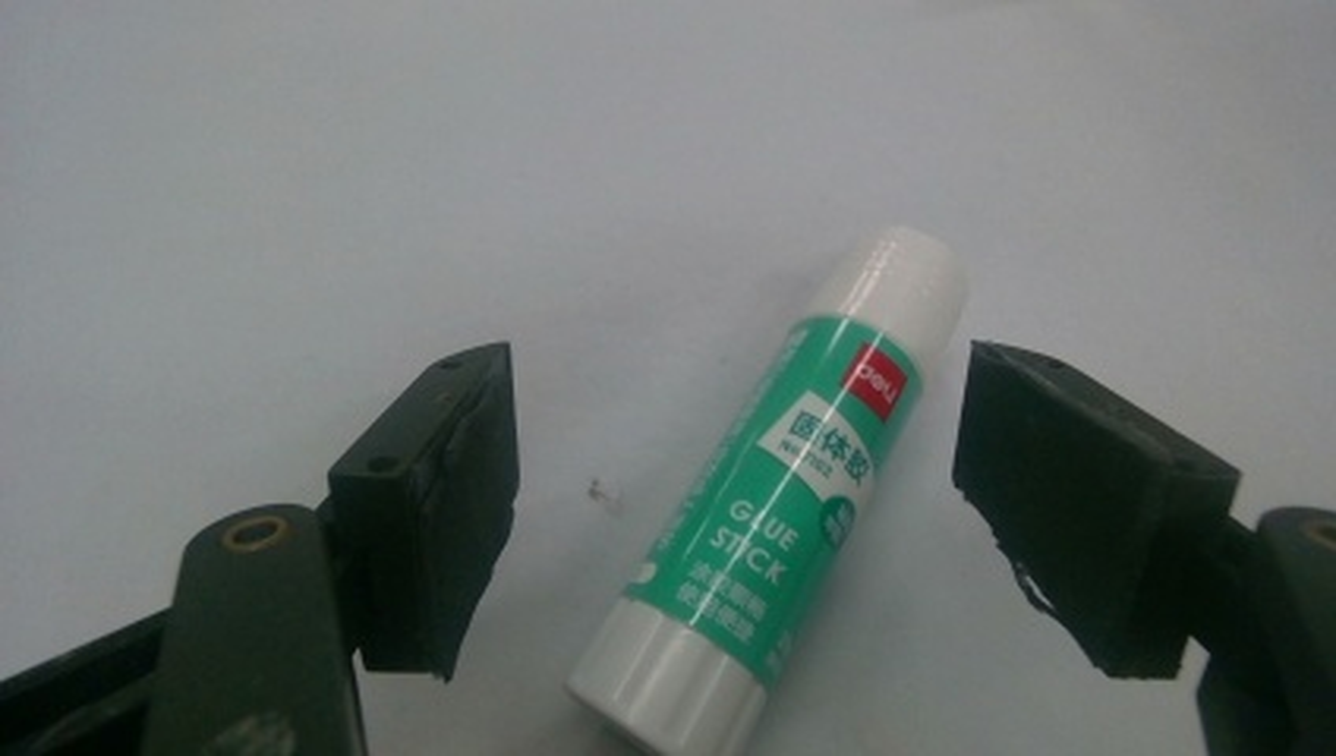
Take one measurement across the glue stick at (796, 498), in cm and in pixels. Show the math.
Actual size ≈ 2.2 cm
Opposite edges: (720, 451), (849, 531)
Size in the image = √((849 - 720)² + (531 - 451)²) = 152 px
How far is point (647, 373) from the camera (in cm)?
13.7
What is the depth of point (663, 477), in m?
0.126
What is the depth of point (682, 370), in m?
0.138
